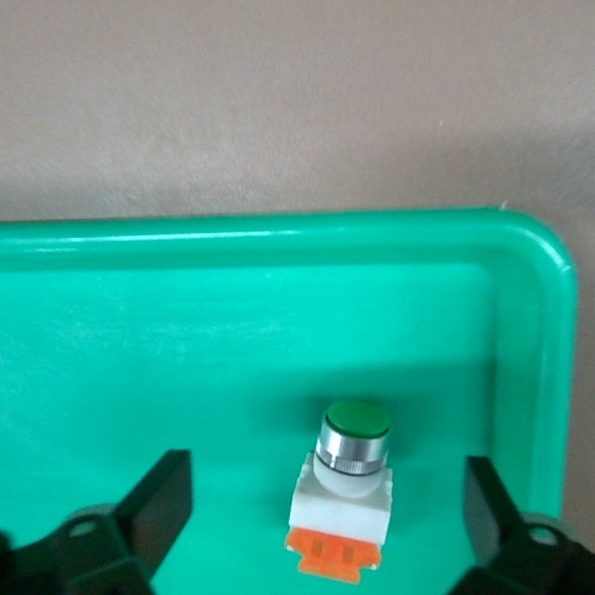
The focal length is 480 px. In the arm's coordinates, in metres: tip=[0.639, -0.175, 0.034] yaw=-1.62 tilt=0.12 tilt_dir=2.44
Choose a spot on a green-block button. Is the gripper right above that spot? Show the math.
Green-block button: at (352, 418)
Where the gripper would land: (331, 470)
Offset right in the image ≈ 0.007 m
Offset up in the image ≈ 0.015 m
Image right, in the arm's axes = (cos(yaw), sin(yaw)) = (cos(-1.62), sin(-1.62)) = (-0.049, -0.999)
Image up, in the arm's axes = (-sin(yaw), cos(yaw)) = (0.999, -0.049)
Move = offset right · image right + offset up · image up = 0.007 · (-0.049, -0.999) + 0.015 · (0.999, -0.049) = (0.015, -0.008) m
New position = tip + move = (0.639, -0.175) + (0.015, -0.008) = (0.654, -0.183) m
Length of the move = √(0.015² + (-0.008)²) = 0.017 m
Lined up (within 0.02 m)? 0.017 < 0.02, so yes
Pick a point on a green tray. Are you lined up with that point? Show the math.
Green tray: at (122, 341)
Where the gripper would land: (331, 470)
Offset right in the image ≈ -0.089 m
Offset up in the image ≈ 0.041 m
Image right, in the arm's axes = (cos(yaw), sin(yaw)) = (cos(-1.62), sin(-1.62)) = (-0.049, -0.999)
Image up, in the arm's axes = (-sin(yaw), cos(yaw)) = (0.999, -0.049)
Move = offset right · image right + offset up · image up = -0.089 · (-0.049, -0.999) + 0.041 · (0.999, -0.049) = (0.045, 0.087) m
New position = tip + move = (0.639, -0.175) + (0.045, 0.087) = (0.684, -0.088) m
Length of the move = √(0.045² + 0.087²) = 0.098 m
Lined up (within 0.02 m)? 0.098 ≥ 0.02, so no
